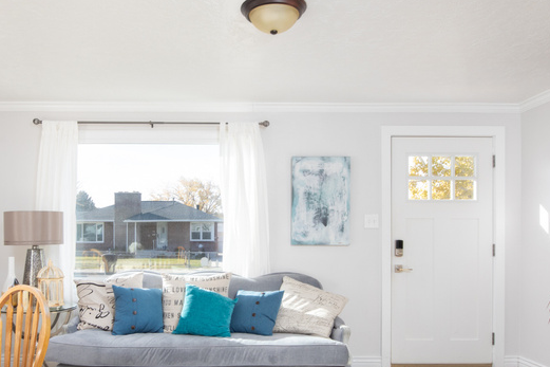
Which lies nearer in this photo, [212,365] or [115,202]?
[212,365]

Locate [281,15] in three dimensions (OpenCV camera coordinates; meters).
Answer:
(0.02, -0.84, 2.60)

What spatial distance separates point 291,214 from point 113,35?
228cm

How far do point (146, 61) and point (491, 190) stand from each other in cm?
334

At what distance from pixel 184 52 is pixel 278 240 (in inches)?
77.8

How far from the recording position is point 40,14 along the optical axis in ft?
8.85

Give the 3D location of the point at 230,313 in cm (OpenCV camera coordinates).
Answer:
(-36, 102, 372)

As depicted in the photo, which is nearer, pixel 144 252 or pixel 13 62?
pixel 13 62

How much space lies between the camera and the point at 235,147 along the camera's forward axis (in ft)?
14.9

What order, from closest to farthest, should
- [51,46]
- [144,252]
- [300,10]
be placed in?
[300,10] → [51,46] → [144,252]

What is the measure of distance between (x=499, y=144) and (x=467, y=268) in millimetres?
1188

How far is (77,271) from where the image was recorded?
4425mm

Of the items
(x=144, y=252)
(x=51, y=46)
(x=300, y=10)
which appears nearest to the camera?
(x=300, y=10)

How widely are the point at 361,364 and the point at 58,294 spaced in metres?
2.84

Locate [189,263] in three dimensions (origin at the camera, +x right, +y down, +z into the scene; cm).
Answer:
(-83, 77, 455)

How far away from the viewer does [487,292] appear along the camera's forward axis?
4709mm

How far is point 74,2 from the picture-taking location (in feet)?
8.44

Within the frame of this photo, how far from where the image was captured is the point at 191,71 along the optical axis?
12.2ft

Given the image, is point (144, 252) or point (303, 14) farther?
point (144, 252)

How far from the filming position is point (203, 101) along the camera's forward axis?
454 centimetres

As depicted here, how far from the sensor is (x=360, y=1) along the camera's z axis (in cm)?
268

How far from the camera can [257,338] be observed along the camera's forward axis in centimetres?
357

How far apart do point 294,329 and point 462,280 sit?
6.06 ft
